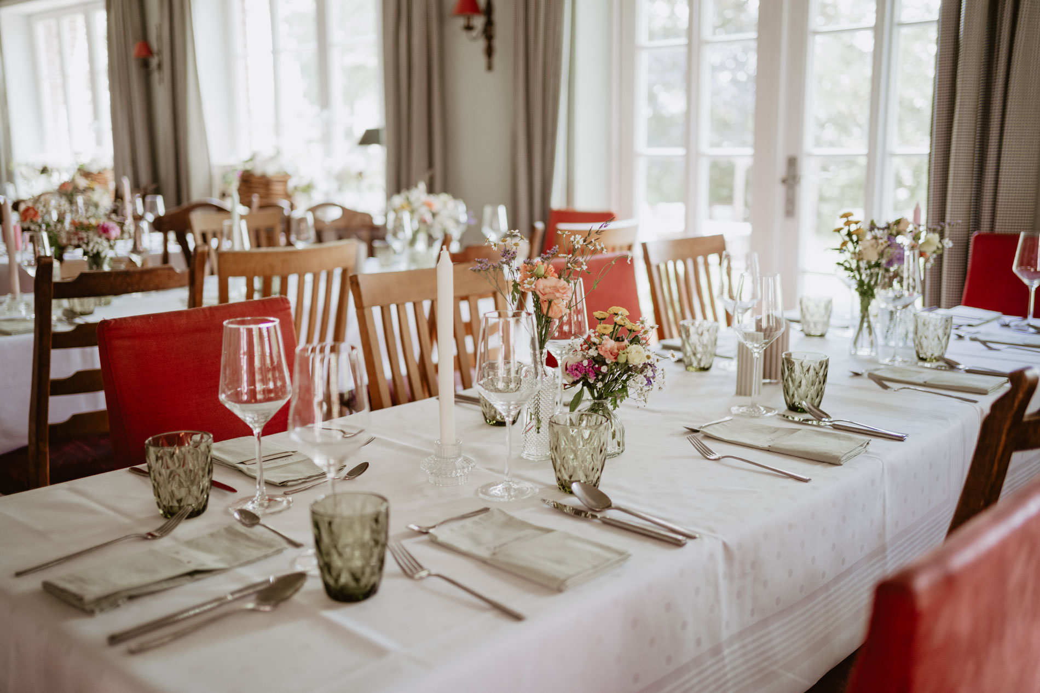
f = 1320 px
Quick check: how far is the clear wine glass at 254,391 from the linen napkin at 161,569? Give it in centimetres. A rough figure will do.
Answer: 23 centimetres.
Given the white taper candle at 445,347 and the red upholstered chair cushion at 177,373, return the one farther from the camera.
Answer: The red upholstered chair cushion.
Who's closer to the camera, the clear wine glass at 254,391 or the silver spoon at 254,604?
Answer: The silver spoon.
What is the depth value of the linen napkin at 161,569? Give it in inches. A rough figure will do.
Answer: 46 inches.
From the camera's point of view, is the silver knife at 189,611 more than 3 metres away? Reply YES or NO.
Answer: NO.
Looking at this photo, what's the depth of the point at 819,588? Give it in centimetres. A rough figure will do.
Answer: 136 centimetres.
